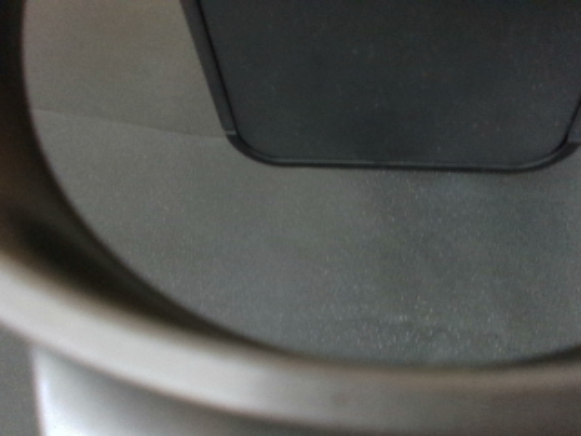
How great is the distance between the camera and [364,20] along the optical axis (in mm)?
153

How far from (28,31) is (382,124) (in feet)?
1.201

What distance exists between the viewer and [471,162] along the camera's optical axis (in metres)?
0.194

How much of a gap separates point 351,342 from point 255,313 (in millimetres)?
53

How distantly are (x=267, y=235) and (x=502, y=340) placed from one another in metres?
0.133

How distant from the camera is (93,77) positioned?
15.66 inches

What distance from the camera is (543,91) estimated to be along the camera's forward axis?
0.542 ft

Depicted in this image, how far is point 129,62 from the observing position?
0.406 meters

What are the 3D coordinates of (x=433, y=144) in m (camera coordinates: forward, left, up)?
(0.190, -0.045, 0.025)

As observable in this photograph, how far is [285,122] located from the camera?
0.624 feet

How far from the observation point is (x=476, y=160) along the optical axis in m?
0.194

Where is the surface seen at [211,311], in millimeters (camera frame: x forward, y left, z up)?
(293, 47, -50)

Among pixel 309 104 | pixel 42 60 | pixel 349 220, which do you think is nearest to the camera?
pixel 309 104

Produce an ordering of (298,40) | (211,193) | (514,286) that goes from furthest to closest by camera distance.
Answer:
(211,193)
(514,286)
(298,40)

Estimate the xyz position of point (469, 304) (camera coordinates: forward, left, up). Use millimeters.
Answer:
(270, -82, -42)

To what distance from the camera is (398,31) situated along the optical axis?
155 millimetres

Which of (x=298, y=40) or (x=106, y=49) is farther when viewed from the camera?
(x=106, y=49)

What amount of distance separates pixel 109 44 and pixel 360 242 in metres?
0.256

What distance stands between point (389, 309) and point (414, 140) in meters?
0.109

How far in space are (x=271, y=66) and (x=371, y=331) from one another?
14.7cm

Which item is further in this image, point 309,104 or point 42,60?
point 42,60

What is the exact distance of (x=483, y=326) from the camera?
0.264 m
